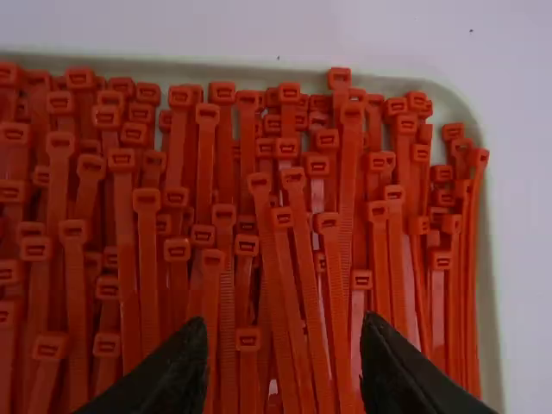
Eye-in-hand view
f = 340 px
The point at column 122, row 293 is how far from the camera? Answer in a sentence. From the viewpoint of this photo, the point at column 122, row 293 is 4.5 inches away.
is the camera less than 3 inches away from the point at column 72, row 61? no
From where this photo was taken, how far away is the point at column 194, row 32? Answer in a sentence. From the lens, the point at column 194, row 32 is about 5.8 inches away.
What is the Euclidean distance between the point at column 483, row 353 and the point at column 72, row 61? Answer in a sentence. A string stretched from the point at column 483, row 353 to the point at column 72, row 61 would measure 8.4 inches.
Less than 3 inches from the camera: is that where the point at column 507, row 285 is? no
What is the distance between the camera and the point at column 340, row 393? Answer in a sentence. By my estimate, the point at column 340, row 393 is 5.2 inches from the camera.
